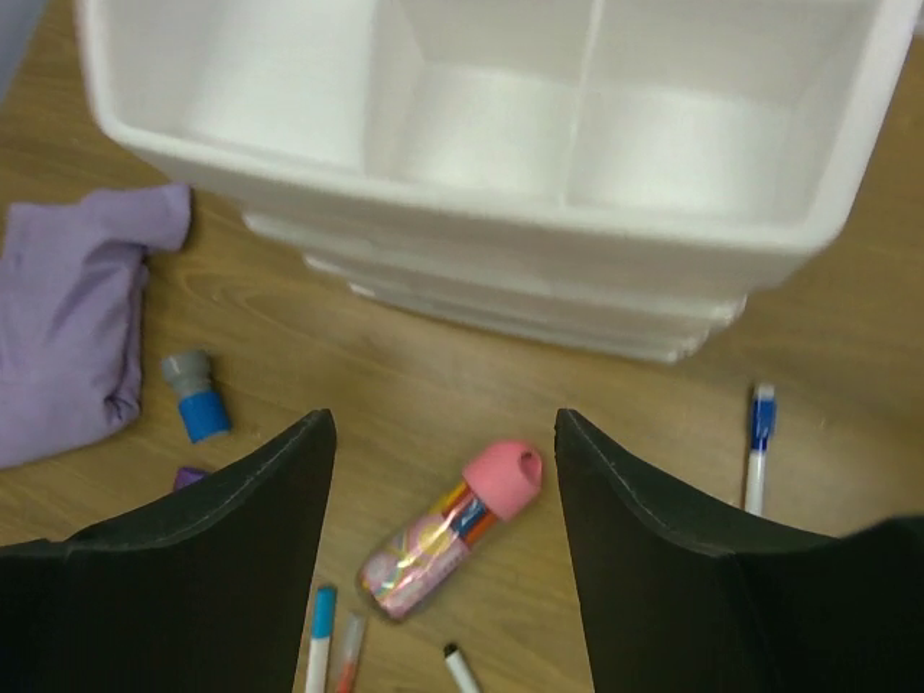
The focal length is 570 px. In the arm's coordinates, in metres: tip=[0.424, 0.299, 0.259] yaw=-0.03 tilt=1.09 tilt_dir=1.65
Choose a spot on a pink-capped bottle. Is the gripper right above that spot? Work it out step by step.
Pink-capped bottle: at (501, 480)
Going straight down, the gripper lands at: (523, 450)
Offset right in the picture ≈ -0.012 m
Offset up in the picture ≈ -0.017 m
Picture right, in the arm's axes = (cos(yaw), sin(yaw)) = (cos(-0.03), sin(-0.03)) = (1.000, -0.030)
Picture up, in the arm's axes = (-sin(yaw), cos(yaw)) = (0.030, 1.000)
Move = offset right · picture right + offset up · picture up = -0.012 · (1.000, -0.030) + (-0.017) · (0.030, 1.000) = (-0.013, -0.017) m
Target = tip + move = (0.424, 0.299) + (-0.013, -0.017) = (0.411, 0.282) m
Length of the move = √((-0.013)² + (-0.017)²) = 0.021 m
Lined up (within 0.02 m)? 0.021 ≥ 0.02, so no
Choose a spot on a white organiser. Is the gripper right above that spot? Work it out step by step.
White organiser: at (566, 172)
Going straight down, the gripper lands at: (523, 450)
Offset right in the picture ≈ 0.036 m
Offset up in the picture ≈ 0.082 m
Picture right, in the arm's axes = (cos(yaw), sin(yaw)) = (cos(-0.03), sin(-0.03)) = (1.000, -0.030)
Picture up, in the arm's axes = (-sin(yaw), cos(yaw)) = (0.030, 1.000)
Move = offset right · picture right + offset up · picture up = 0.036 · (1.000, -0.030) + 0.082 · (0.030, 1.000) = (0.038, 0.081) m
Target = tip + move = (0.424, 0.299) + (0.038, 0.081) = (0.462, 0.380) m
Length of the move = √(0.038² + 0.081²) = 0.089 m
Lined up (within 0.02 m)? 0.089 ≥ 0.02, so no
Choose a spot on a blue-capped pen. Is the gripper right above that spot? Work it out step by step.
Blue-capped pen: at (765, 397)
Going straight down, the gripper lands at: (523, 450)
Offset right in the picture ≈ 0.146 m
Offset up in the picture ≈ 0.029 m
Picture right, in the arm's axes = (cos(yaw), sin(yaw)) = (cos(-0.03), sin(-0.03)) = (1.000, -0.030)
Picture up, in the arm's axes = (-sin(yaw), cos(yaw)) = (0.030, 1.000)
Move = offset right · picture right + offset up · picture up = 0.146 · (1.000, -0.030) + 0.029 · (0.030, 1.000) = (0.147, 0.025) m
Target = tip + move = (0.424, 0.299) + (0.147, 0.025) = (0.571, 0.324) m
Length of the move = √(0.147² + 0.025²) = 0.149 m
Lined up (within 0.02 m)? 0.149 ≥ 0.02, so no
